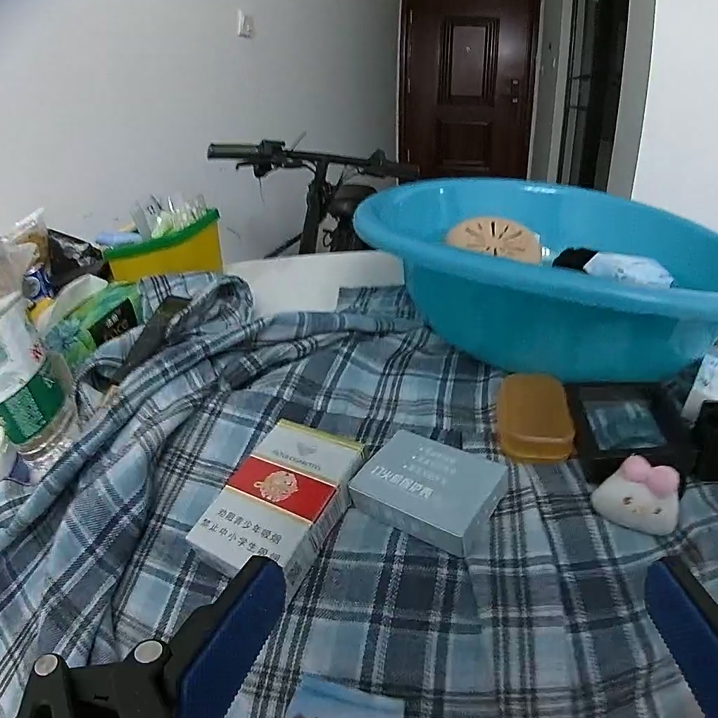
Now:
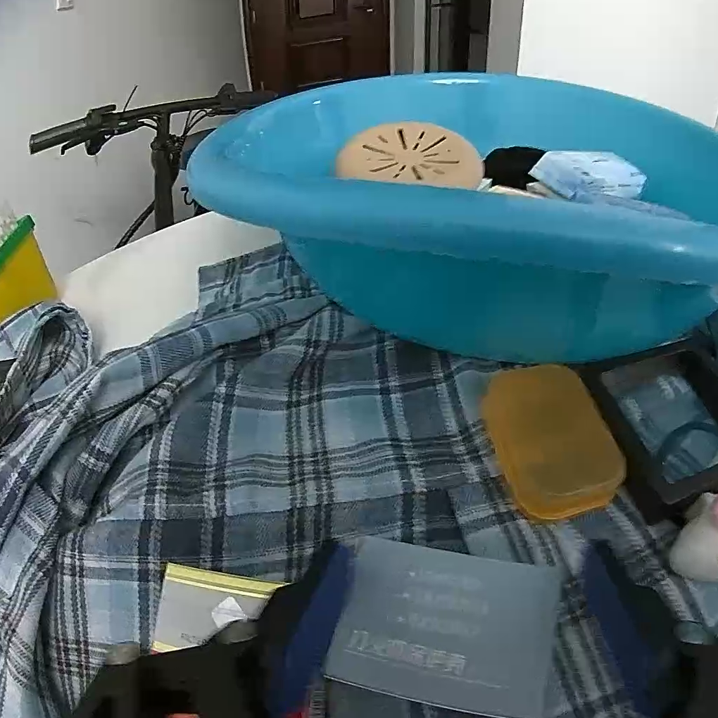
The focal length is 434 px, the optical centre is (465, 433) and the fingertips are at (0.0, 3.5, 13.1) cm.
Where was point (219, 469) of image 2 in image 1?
[329, 389]
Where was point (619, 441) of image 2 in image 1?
[574, 420]
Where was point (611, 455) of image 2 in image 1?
[568, 428]
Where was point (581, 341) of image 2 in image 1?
[574, 362]
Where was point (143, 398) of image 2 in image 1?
[292, 341]
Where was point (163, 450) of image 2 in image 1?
[299, 369]
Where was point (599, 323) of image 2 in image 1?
[587, 349]
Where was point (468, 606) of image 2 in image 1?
[447, 469]
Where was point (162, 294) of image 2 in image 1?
[309, 297]
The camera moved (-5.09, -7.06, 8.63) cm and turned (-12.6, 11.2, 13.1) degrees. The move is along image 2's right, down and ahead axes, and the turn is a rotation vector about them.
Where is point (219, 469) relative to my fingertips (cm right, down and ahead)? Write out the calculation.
In image 1: (329, 389)
Lens distortion: large, but it mostly cancels out here
Without the rotation = (329, 389) rotated by (12.6, -11.2, -13.1) degrees = (201, 328)
Parallax in y = 328 - 469 = -141 px
Pixels from centre = 328 - 433 = -105 px
Depth = (focal length × move down - pixels from centre × move ahead) / parallax = (434 × (-7.06) - (-105) × 8.63) / (-141) = (-3064.04 - (-906.15)) / (-141) = -2157.89 / (-141) = 15.3 cm
Right of the camera ≈ -9.9 cm
Down from the camera ≈ 1.5 cm
Offset = (right, down, depth) - fingertips = (-9.9, 1.5, 15.3) - (0.0, 3.5, 13.1) = (-9.9, -2.0, 2.2) cm
Is that point where the fingertips would close? no
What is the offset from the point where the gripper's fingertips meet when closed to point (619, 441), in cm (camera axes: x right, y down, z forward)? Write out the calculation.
In image 1: (574, 420)
Lens distortion: small
Without the rotation = (574, 420) rotated by (12.6, -11.2, -13.1) degrees = (473, 309)
Parallax in x = 473 - 619 = -146 px
Pixels from centre = 473 - 465 = 8 px
Depth = (focal length × move right - pixels from centre × move ahead) / parallax = (434 × (-5.09) - 8 × 8.63) / (-146) = (-2209.06 - 69.04) / (-146) = -2278.1 / (-146) = 15.6 cm
Right of the camera ≈ 5.8 cm
Down from the camera ≈ 0.3 cm
Offset = (right, down, depth) - fingertips = (5.8, 0.3, 15.6) - (0.0, 3.5, 13.1) = (5.8, -3.2, 2.5) cm
Is that point where the fingertips would close? no
